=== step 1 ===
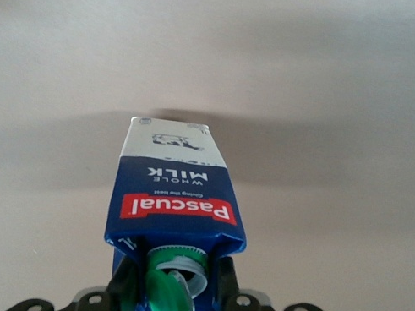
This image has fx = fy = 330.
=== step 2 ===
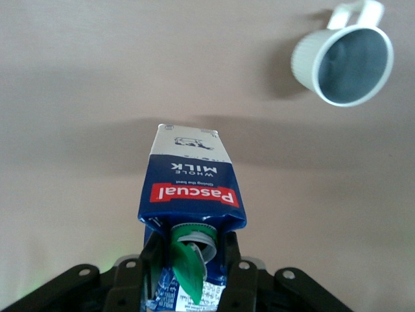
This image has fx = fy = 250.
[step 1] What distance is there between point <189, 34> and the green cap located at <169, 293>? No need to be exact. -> approx. 11 inches
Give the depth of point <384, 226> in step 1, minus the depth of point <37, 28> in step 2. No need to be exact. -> 3 inches
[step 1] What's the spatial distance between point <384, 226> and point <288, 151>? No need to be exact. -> approx. 7 inches
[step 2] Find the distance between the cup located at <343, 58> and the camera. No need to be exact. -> approx. 13 inches
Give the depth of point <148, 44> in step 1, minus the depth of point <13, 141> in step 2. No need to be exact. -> -3 inches
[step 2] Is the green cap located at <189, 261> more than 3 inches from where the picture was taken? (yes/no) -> yes
